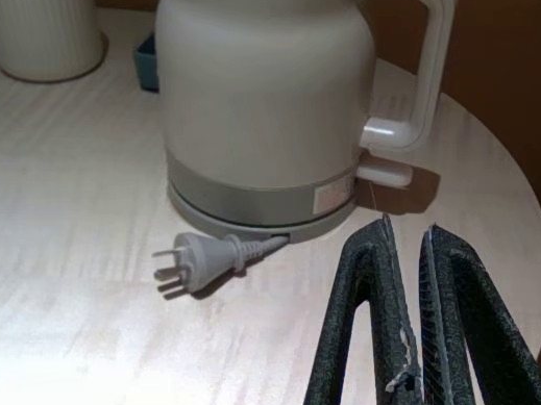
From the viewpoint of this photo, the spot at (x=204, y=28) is 38.2 centimeters away.
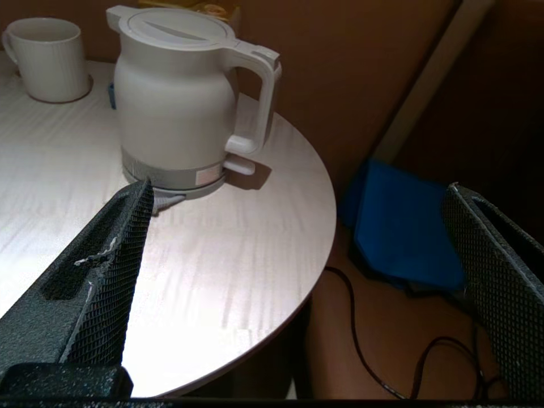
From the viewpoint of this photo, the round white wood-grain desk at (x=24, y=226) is 39.0 centimeters away.
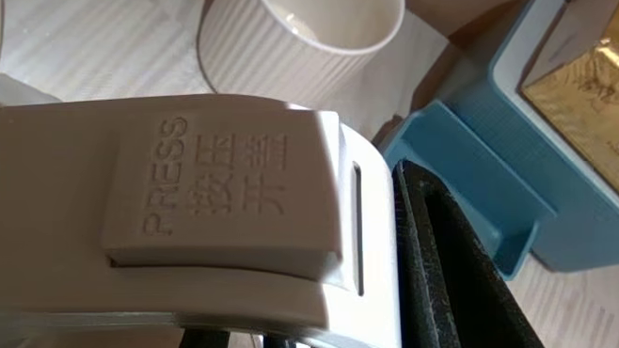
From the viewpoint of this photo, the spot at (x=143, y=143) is 6.9 centimeters away.
